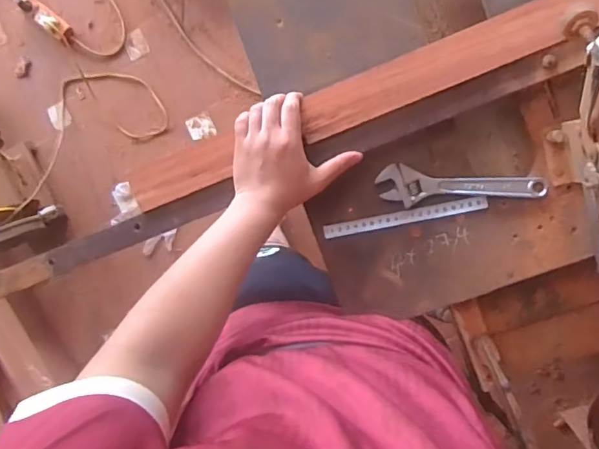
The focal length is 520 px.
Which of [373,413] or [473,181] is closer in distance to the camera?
[373,413]

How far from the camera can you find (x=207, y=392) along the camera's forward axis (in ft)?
1.597

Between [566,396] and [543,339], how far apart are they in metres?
0.961

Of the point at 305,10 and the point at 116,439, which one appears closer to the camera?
the point at 116,439

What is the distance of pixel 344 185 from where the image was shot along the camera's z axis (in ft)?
2.092

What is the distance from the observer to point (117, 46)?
1.541 m

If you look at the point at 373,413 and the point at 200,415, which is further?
the point at 200,415

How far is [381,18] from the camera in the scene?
620 millimetres

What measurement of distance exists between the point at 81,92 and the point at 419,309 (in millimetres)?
1327

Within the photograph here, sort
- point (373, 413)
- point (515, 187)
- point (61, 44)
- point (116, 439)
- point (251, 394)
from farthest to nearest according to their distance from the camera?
point (61, 44) → point (515, 187) → point (251, 394) → point (373, 413) → point (116, 439)

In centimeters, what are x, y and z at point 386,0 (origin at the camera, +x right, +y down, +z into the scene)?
(10.3, -26.7, 61.8)

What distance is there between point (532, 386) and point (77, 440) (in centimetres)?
149.6

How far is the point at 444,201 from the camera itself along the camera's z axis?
63.1cm

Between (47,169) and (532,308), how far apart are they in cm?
140.0

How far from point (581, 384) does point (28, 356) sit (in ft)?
5.417

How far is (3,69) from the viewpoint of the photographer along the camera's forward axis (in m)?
1.574

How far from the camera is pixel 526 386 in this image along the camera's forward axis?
1540 millimetres

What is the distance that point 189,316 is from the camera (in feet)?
1.547

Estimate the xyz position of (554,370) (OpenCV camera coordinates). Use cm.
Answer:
(74.5, 42.6, 150.0)

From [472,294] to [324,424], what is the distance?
1.116ft

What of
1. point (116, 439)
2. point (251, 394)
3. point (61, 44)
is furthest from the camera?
point (61, 44)

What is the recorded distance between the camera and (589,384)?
1437mm

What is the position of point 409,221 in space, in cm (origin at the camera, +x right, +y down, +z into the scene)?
(13.7, -0.3, 64.1)
